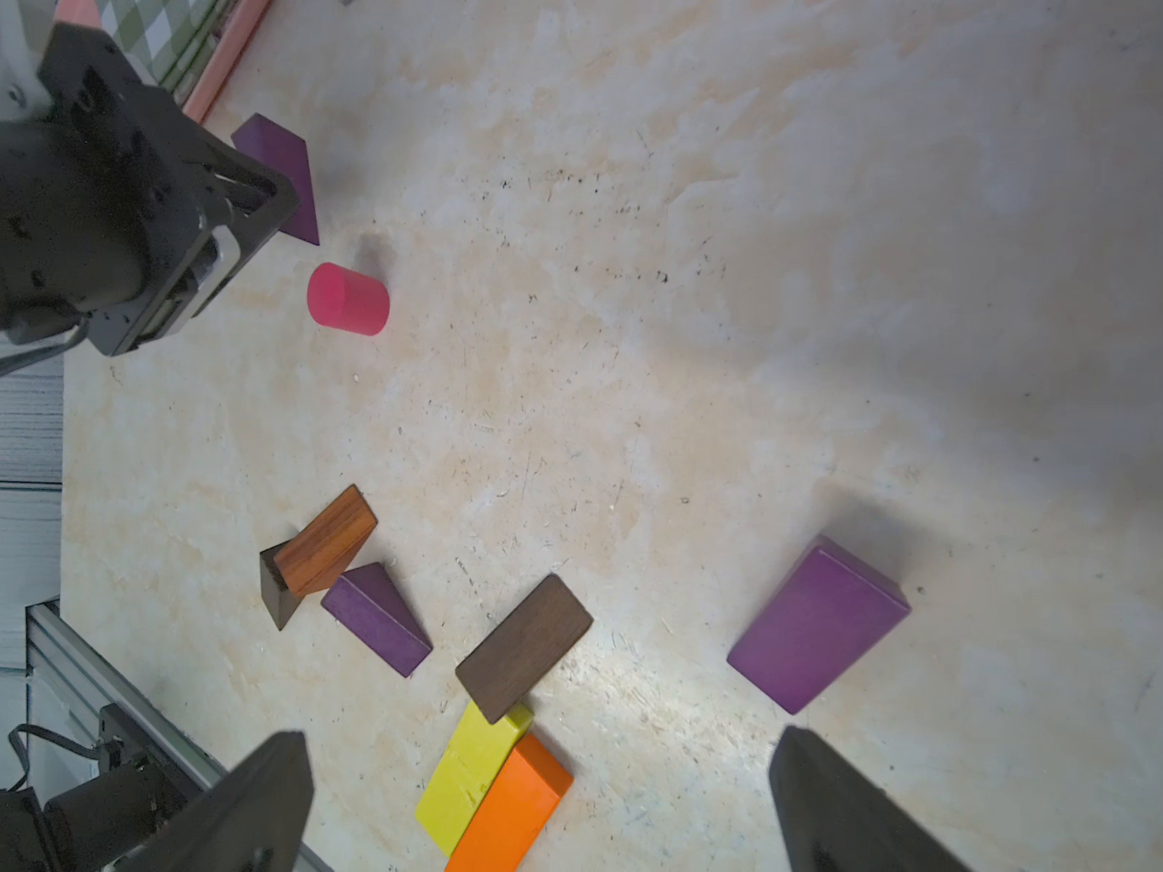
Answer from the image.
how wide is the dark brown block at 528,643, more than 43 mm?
No
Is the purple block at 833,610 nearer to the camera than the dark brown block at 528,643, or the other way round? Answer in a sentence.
Of the dark brown block at 528,643 and the purple block at 833,610, the camera is closer to the purple block.
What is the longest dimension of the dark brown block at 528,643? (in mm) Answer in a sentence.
Physically, the dark brown block at 528,643 is about 64 mm in length.
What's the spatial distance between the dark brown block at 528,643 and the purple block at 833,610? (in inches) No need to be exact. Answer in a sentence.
A straight line from the dark brown block at 528,643 to the purple block at 833,610 would be 5 in long.
